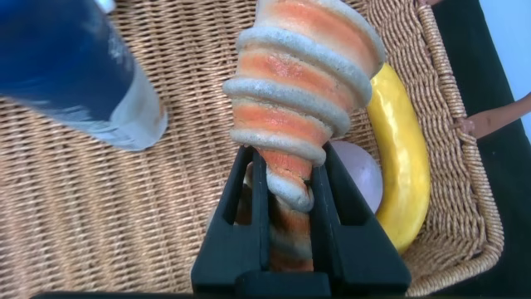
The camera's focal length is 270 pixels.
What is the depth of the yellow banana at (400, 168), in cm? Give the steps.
Real span: about 15.2 cm
Opposite edges: (393, 69), (407, 247)
Span in the image = sqrt((407 - 393)^2 + (247 - 69)^2) = 179 px
Depth = focal length * real span / span in the image = 270 * 15.2 / 179 = 22.9 cm
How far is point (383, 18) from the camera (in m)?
0.253
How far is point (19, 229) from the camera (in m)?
0.206
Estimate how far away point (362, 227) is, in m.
0.079
